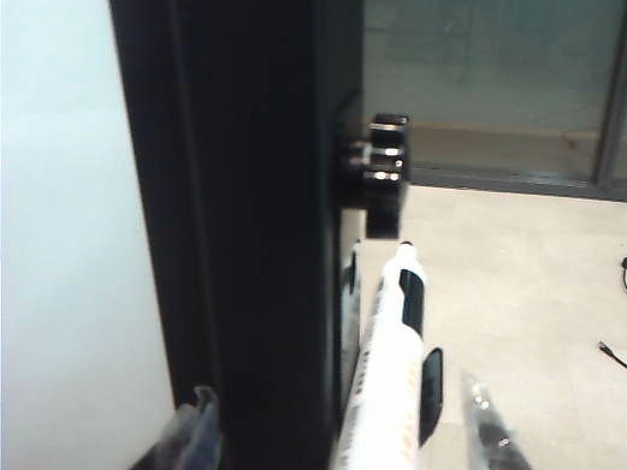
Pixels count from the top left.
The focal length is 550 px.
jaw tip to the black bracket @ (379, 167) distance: 4 cm
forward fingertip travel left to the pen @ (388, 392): 1 cm
